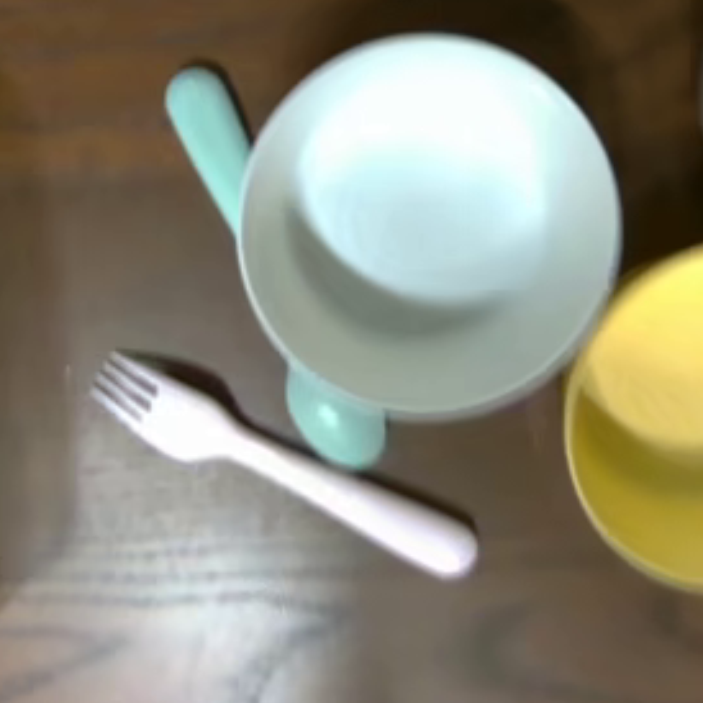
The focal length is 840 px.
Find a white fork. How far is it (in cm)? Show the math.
Position in the image: (170, 414)
Endpoints: (96, 380), (471, 566)
Size in the image = √((471 − 96)² + (566 − 380)²) = 419 px
Real size ≈ 16.0 cm
Depth = focal length × real size ÷ size in the image = 840 × 16.0 ÷ 419 = 32.1 cm
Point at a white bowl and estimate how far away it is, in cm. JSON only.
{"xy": [427, 245], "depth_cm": 30.7}
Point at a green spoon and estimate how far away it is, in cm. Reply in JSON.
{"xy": [342, 424], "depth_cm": 31.0}
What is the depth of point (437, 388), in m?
0.28
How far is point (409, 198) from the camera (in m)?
0.30
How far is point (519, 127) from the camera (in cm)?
28.7
